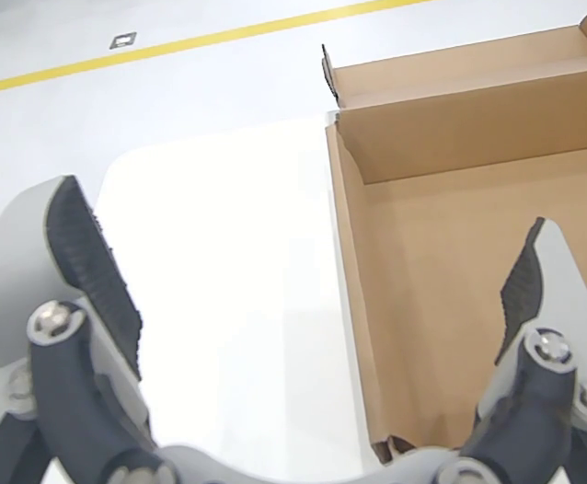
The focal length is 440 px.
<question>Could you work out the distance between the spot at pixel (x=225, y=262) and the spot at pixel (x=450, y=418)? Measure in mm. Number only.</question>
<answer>187</answer>
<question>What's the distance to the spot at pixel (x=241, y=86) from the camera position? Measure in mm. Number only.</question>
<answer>1673</answer>
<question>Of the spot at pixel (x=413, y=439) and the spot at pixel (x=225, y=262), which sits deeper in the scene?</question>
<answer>spot at pixel (x=225, y=262)</answer>
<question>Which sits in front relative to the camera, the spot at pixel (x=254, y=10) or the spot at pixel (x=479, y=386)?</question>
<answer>spot at pixel (x=479, y=386)</answer>
